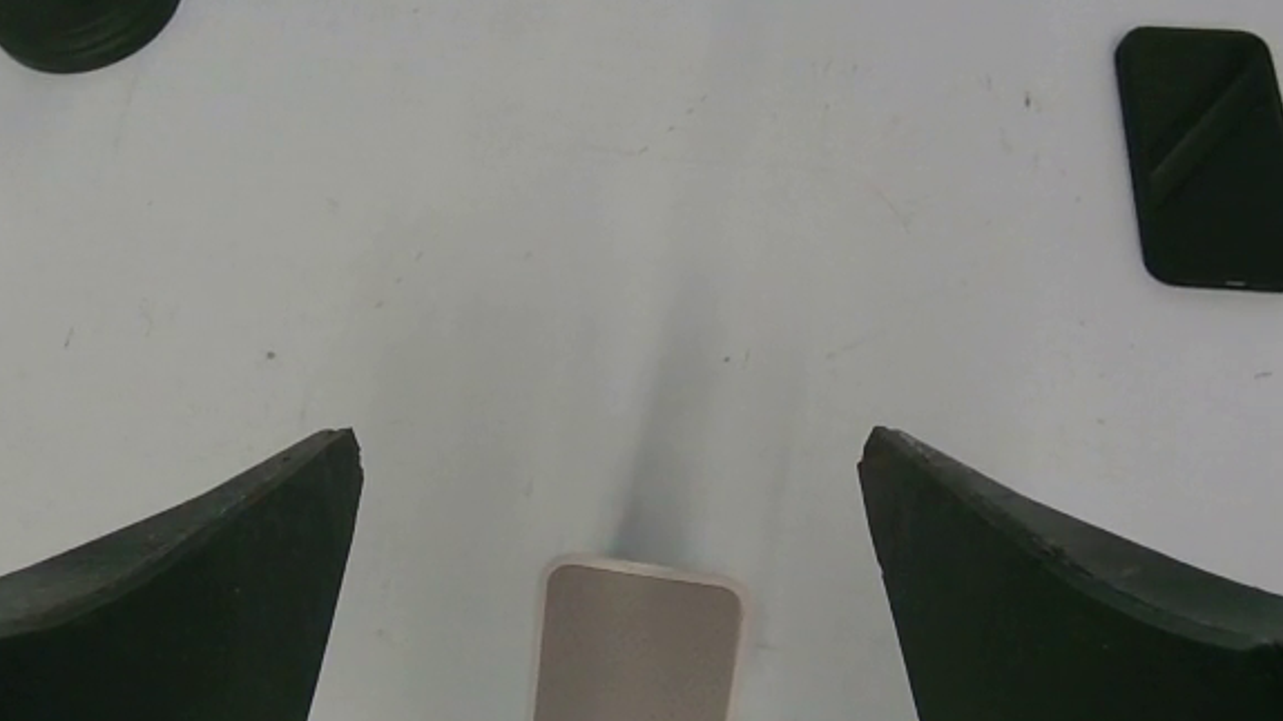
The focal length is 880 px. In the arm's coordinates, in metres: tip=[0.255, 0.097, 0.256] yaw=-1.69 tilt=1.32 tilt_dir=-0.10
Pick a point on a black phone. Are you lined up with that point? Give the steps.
Black phone: at (1221, 210)
Spot straight below the gripper: (636, 579)
Error right in the picture ≈ 0.285 m
Error up in the picture ≈ 0.192 m
Picture right, in the arm's axes = (cos(yaw), sin(yaw)) = (cos(-1.69), sin(-1.69)) = (-0.119, -0.993)
Picture up, in the arm's axes = (-sin(yaw), cos(yaw)) = (0.993, -0.119)
Move = error right · picture right + error up · picture up = 0.285 · (-0.119, -0.993) + 0.192 · (0.993, -0.119) = (0.157, -0.306) m
Target = tip + move = (0.255, 0.097) + (0.157, -0.306) = (0.412, -0.209) m
Length of the move = √(0.157² + (-0.306)²) = 0.344 m
Lined up (within 0.02 m)? 0.344 ≥ 0.02, so no
